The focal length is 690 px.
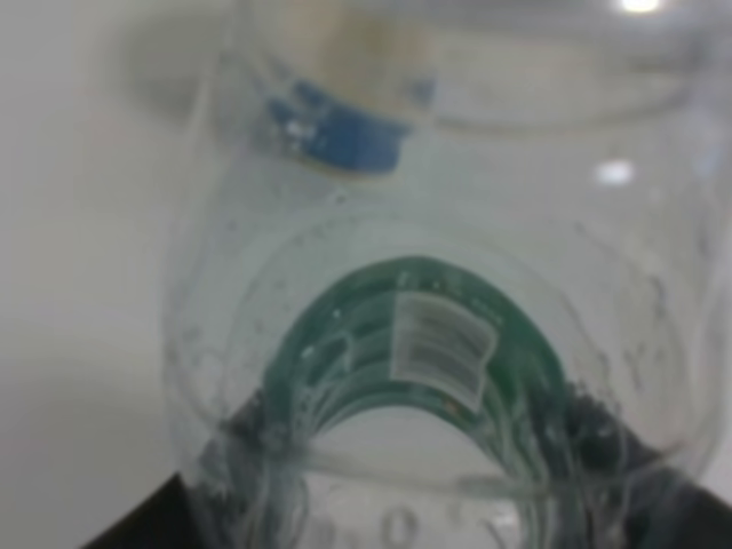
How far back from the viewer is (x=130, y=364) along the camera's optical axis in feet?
0.632

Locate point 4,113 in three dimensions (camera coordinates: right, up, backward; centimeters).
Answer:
(-12.8, 5.7, -24.3)

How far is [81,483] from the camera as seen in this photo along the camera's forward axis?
172 millimetres

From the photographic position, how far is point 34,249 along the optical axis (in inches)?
8.31

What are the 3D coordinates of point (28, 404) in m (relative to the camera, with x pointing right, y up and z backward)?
(-0.090, -0.033, -0.182)

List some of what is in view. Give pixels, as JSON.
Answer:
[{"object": "bottle", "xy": [344, 114]}]

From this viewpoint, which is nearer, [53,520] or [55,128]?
[53,520]

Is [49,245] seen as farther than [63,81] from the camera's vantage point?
No

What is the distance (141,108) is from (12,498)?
14.3 cm

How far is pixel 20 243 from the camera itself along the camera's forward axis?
0.212 m

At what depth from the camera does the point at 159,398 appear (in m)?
0.188

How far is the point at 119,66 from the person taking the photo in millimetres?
265

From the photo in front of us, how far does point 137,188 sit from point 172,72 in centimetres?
6.1

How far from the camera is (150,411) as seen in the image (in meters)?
0.185

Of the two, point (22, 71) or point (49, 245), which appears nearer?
point (49, 245)

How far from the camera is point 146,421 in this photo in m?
0.183

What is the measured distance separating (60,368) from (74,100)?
0.110 m

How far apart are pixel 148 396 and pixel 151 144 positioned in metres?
0.098
